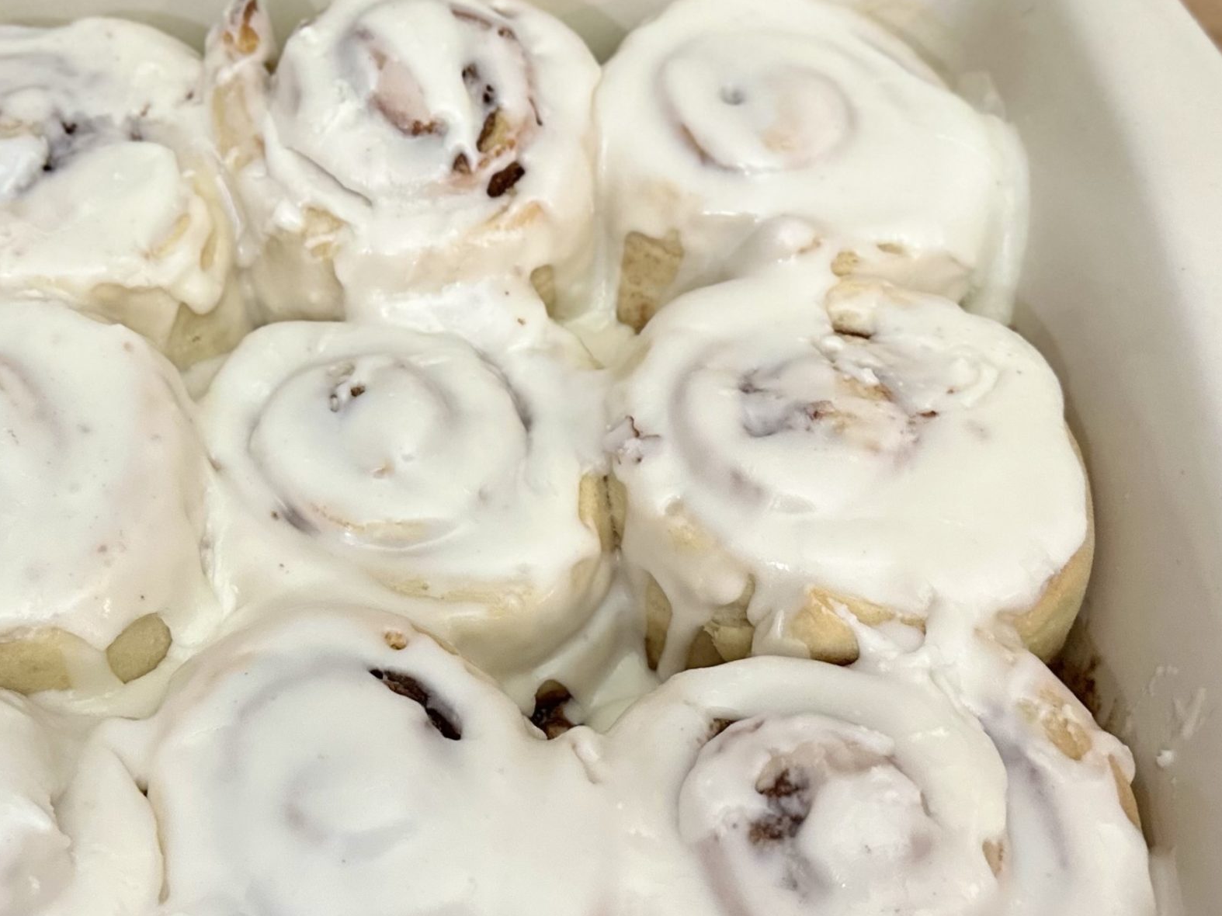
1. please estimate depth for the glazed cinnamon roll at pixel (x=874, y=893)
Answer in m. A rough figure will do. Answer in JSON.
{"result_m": 0.32}
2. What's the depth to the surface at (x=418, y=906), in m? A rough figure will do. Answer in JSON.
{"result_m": 0.32}
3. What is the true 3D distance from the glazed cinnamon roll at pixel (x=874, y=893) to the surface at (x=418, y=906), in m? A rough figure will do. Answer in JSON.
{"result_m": 0.07}
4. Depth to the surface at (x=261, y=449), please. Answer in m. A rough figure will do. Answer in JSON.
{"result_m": 0.38}
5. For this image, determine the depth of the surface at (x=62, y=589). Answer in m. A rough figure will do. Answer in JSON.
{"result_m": 0.35}
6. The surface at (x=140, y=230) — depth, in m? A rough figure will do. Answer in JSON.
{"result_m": 0.40}
